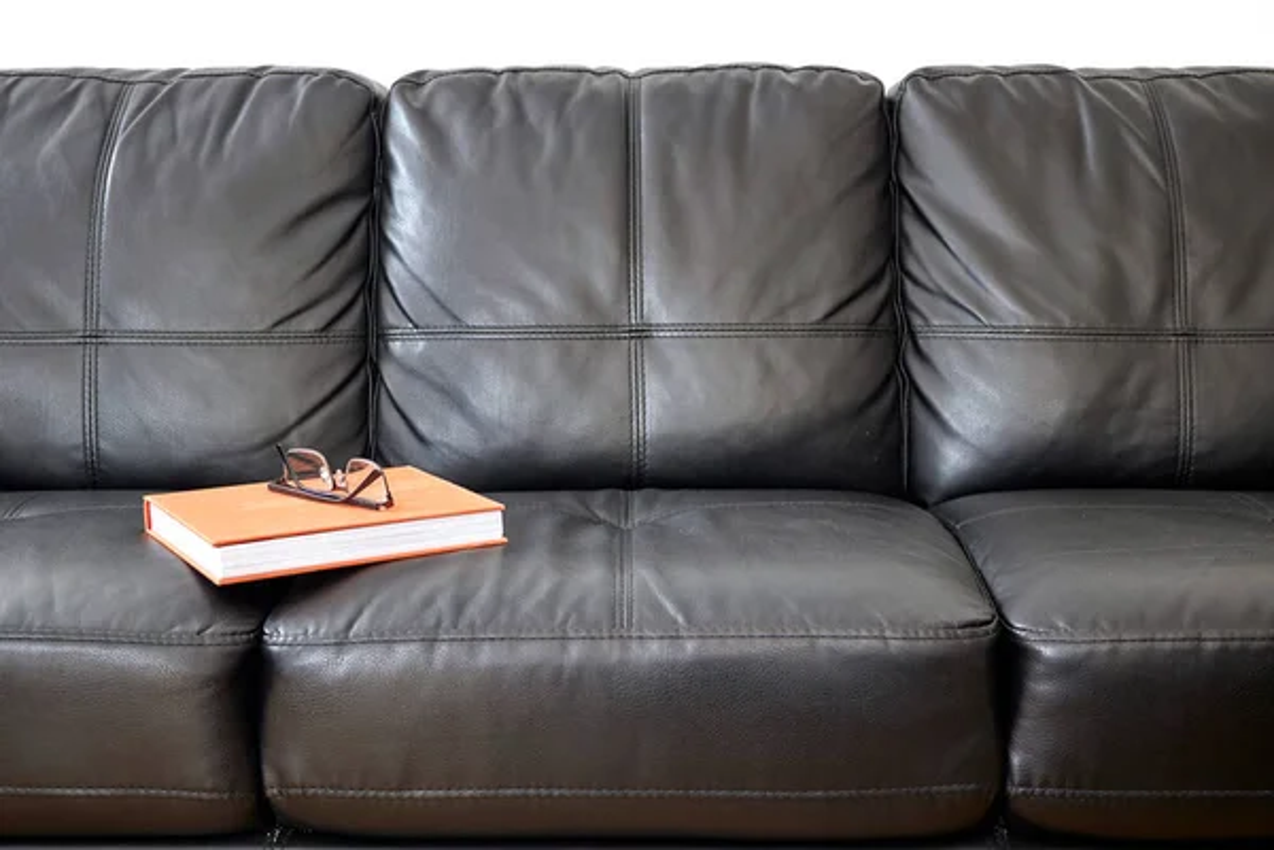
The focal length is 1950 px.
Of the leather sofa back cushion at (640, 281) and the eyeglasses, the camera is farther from the leather sofa back cushion.
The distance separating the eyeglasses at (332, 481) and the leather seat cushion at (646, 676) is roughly 0.39 m.
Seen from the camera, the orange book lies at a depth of 1.70 m.
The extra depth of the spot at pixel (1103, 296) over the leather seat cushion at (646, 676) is 0.47 m.
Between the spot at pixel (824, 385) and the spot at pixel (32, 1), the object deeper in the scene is the spot at pixel (32, 1).
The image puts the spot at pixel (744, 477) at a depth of 2.08 m.
